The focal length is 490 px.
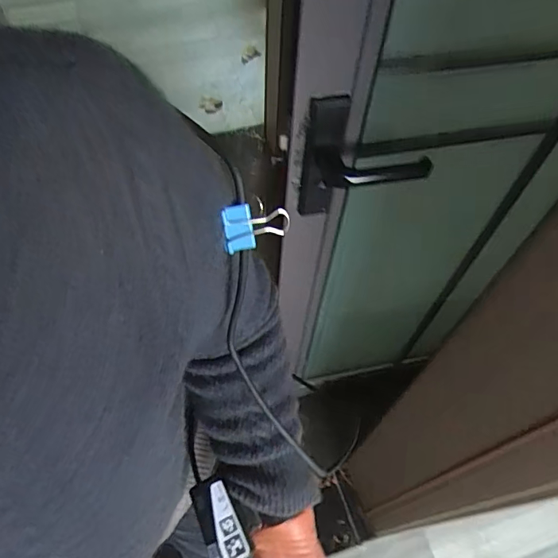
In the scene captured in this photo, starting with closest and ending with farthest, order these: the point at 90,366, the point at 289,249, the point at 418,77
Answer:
1. the point at 90,366
2. the point at 418,77
3. the point at 289,249

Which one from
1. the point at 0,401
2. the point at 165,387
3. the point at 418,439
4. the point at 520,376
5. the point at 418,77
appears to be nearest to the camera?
the point at 0,401

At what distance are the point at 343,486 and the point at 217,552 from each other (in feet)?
3.005

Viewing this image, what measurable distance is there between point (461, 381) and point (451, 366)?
4.1cm

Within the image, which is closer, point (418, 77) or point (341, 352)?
point (418, 77)

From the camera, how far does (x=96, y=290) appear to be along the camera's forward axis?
198 millimetres

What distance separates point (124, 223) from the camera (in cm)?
20.0

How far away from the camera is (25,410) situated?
194 millimetres

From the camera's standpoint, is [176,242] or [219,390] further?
[219,390]

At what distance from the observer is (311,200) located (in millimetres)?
604

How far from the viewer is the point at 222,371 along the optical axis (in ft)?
1.341

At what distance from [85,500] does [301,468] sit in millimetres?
230

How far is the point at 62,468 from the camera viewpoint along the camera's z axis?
212 millimetres

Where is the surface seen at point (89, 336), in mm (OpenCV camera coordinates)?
(-79, 24, 203)

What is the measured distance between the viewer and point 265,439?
1.348 ft

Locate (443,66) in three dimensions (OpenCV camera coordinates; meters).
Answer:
(0.170, -0.219, 0.501)

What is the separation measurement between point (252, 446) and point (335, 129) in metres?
0.326

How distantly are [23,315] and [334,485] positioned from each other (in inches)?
47.05

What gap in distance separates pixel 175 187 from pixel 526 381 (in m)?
1.100

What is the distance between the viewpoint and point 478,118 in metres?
0.587

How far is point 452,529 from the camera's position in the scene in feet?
3.960

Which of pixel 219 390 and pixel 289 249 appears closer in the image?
pixel 219 390

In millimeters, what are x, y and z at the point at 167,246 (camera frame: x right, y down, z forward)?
(-50, -15, 217)
